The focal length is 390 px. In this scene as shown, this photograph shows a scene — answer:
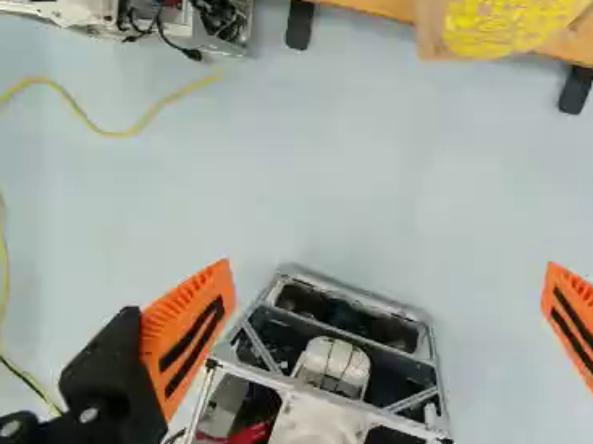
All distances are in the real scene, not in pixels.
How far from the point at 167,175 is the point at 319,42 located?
2.232 feet

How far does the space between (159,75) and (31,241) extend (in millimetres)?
788

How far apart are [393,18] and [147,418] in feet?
1.725

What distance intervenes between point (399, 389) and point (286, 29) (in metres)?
1.089

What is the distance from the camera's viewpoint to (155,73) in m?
1.350

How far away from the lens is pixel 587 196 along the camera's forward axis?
1096 mm

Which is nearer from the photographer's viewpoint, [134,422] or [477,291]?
[134,422]

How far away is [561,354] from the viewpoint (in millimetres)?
1258

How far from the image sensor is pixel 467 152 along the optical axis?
1.159m

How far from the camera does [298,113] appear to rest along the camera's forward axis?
126.7 centimetres

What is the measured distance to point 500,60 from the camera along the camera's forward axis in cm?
105.9

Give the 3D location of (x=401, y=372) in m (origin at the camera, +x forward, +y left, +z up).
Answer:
(1.052, -0.285, -0.406)

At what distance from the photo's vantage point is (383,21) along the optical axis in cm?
112.1

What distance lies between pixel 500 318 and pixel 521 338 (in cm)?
10.8

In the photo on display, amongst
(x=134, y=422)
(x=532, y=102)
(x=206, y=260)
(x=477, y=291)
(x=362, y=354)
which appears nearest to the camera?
(x=134, y=422)

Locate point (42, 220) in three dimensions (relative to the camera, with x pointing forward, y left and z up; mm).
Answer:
(1609, 873, 15)

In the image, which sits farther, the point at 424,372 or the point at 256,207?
the point at 256,207

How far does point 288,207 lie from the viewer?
1363mm

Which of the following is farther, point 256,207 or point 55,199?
point 55,199

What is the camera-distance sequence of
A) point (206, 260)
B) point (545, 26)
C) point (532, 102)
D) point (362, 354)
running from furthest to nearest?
point (206, 260), point (532, 102), point (362, 354), point (545, 26)

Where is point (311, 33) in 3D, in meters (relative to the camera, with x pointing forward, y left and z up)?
(1.187, -0.043, 0.591)

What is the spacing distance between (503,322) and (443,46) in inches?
45.51

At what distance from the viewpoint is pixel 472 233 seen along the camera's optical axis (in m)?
1.225
